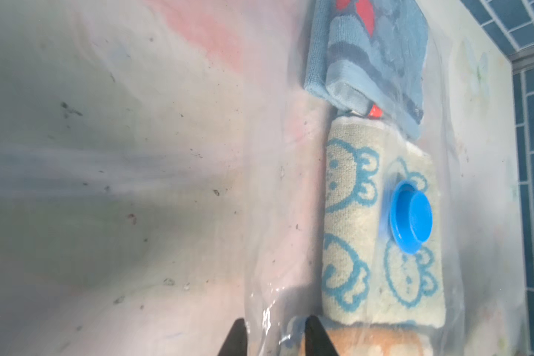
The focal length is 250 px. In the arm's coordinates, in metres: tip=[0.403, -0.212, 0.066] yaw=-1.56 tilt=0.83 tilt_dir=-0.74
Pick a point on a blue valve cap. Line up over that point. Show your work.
Blue valve cap: pixel (410, 216)
Spot straight below the gripper: (276, 319)
Gap right in the picture ≈ 0.126 m
Gap up in the picture ≈ 0.033 m
Picture right, in the arm's axes = (cos(yaw), sin(yaw)) = (cos(-1.56), sin(-1.56)) = (0.011, -1.000)
Picture up, in the arm's axes = (-sin(yaw), cos(yaw)) = (1.000, 0.011)
Move = gap right × picture right + gap up × picture up = 0.126 × (0.011, -1.000) + 0.033 × (1.000, 0.011) = (0.034, -0.126) m
New position = tip + move = (0.403, -0.212) + (0.034, -0.126) = (0.437, -0.338) m
Distance to move = √(0.034² + (-0.126)²) = 0.131 m
Already lined up (within 0.02 m)? 0.131 ≥ 0.02, so no
